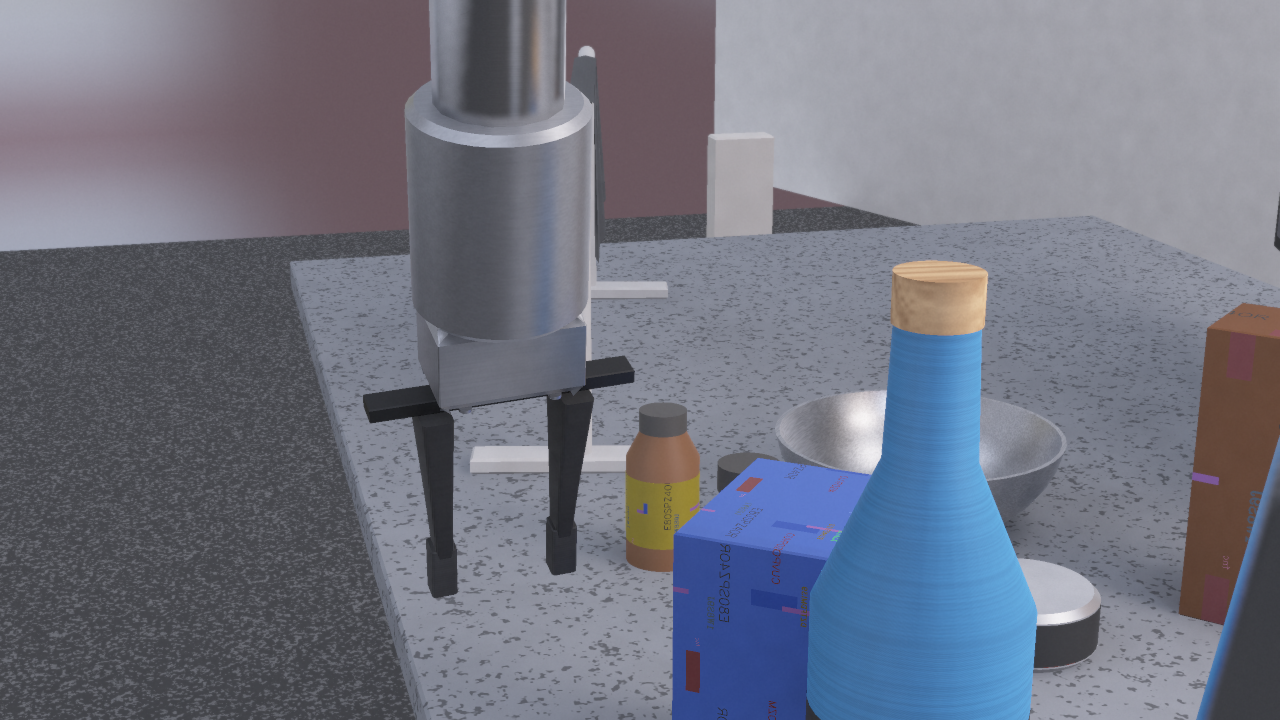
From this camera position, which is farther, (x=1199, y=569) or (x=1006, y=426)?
(x=1006, y=426)

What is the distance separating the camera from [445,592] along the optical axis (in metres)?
0.667

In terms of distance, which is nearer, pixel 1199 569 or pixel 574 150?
pixel 574 150

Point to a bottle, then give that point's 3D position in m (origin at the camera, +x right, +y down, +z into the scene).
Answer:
[659,485], at (0.012, 0.077, 1.039)

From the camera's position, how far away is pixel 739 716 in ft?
2.152

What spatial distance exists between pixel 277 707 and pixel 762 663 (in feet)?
5.954

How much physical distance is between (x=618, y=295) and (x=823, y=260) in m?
0.284

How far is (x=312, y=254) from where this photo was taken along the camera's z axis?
16.402ft

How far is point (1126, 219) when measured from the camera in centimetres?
469.2

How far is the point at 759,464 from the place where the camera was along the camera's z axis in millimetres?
719

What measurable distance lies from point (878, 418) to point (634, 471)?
0.241m

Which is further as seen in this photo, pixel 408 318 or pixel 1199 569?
pixel 408 318

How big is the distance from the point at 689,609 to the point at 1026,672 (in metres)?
0.145

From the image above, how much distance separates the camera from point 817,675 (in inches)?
22.31

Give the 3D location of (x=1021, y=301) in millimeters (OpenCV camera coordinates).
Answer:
(383, -59, 1700)

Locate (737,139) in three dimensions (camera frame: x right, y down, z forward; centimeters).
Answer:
(18.3, -41.4, 317.4)

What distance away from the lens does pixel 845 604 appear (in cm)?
55.1

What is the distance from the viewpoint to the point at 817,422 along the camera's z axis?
118.8cm
